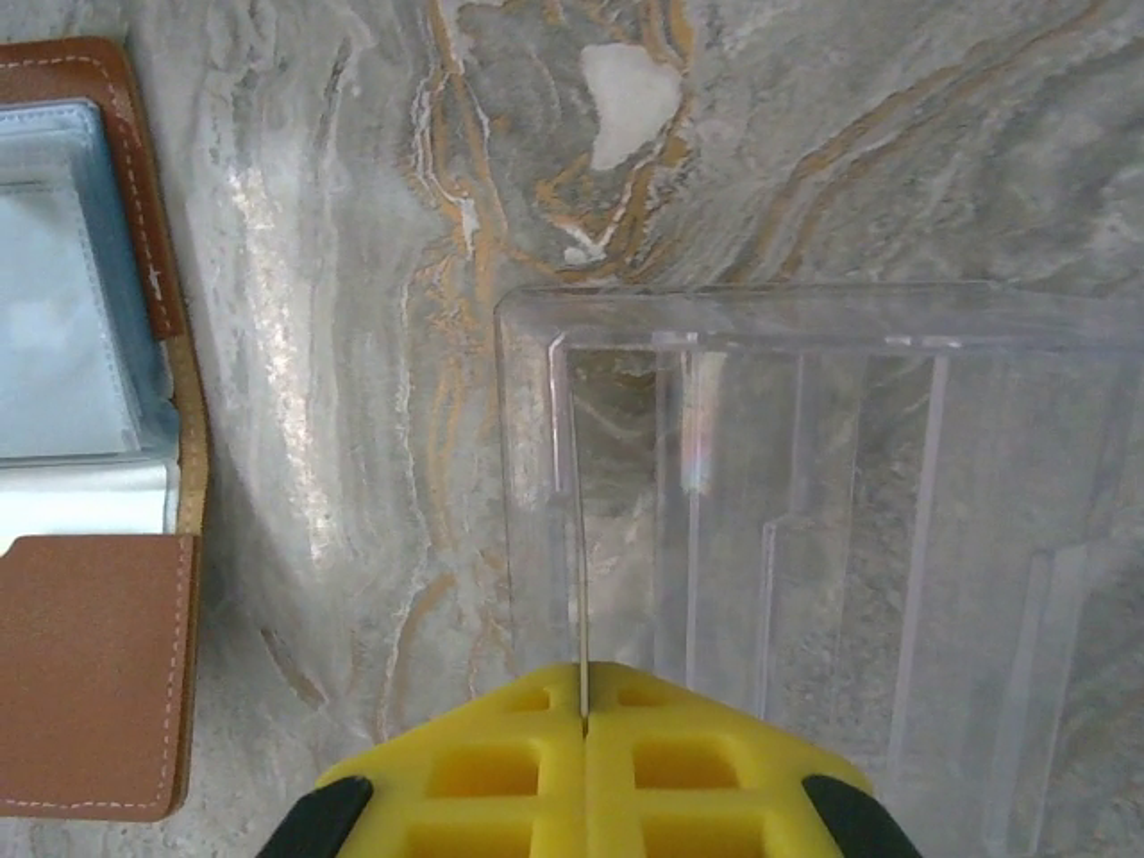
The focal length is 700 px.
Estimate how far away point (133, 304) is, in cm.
14.1
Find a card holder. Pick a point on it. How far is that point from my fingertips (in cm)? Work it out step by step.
Where the fingertips would meet: pixel (582, 694), depth ≈ 9.3 cm
Card holder: pixel (97, 599), depth ≈ 14.8 cm
Forward = object depth - fingertip depth = 14.8 - 9.3 = 5.5 cm
Right of the fingertips ≈ -10.3 cm
Down from the fingertips ≈ 0.1 cm
Straight-line distance = sqrt(forward^2 + right^2 + down^2) = sqrt(5.5^2 + (-10.3)^2 + 0.1^2) = 11.7 cm
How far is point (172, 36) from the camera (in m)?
0.133
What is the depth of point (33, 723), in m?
0.144
